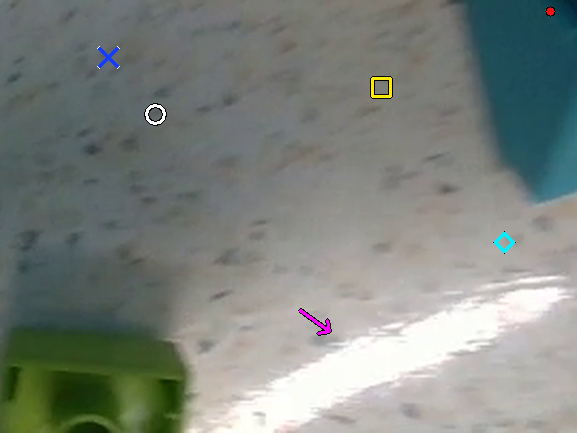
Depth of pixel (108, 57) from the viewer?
I'd estimate 15.0 centimeters.
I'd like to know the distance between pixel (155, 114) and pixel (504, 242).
Looks like 7.5 centimeters.
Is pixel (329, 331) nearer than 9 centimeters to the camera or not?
No.
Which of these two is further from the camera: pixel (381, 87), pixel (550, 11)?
Pixel (381, 87) is the farther one.
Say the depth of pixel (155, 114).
Approximately 15.4 centimeters.
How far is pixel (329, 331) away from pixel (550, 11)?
About 7.1 centimeters apart.
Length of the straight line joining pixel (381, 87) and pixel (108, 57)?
Roughly 5.2 centimeters in a straight line.
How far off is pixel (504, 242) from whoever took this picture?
17.5 centimeters, roughly.
